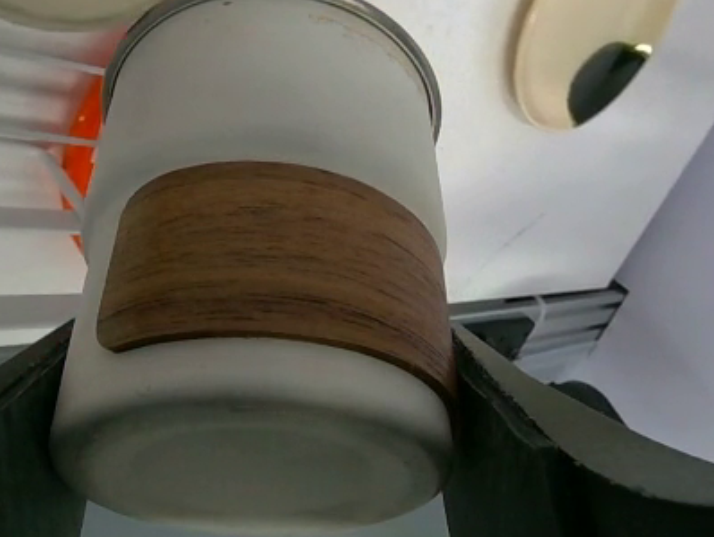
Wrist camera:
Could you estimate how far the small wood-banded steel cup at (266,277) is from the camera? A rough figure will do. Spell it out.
four inches
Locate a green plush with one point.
green plush not visible
